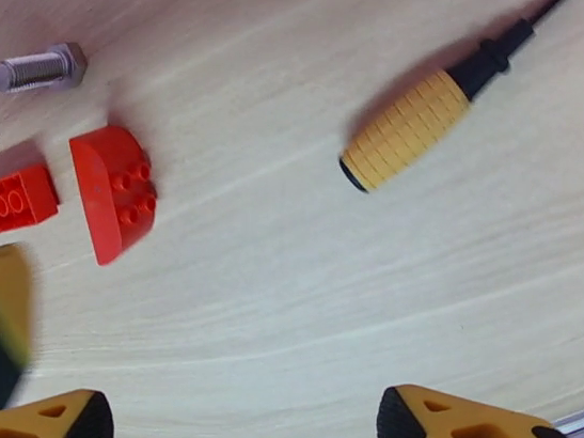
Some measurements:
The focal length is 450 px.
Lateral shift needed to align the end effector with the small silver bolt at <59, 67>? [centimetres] My estimate is 9.1 centimetres to the left.
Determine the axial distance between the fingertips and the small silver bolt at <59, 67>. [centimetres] 15.2 centimetres along the approach axis.
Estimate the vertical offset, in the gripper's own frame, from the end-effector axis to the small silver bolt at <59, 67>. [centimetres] Move the gripper 4.6 centimetres up.
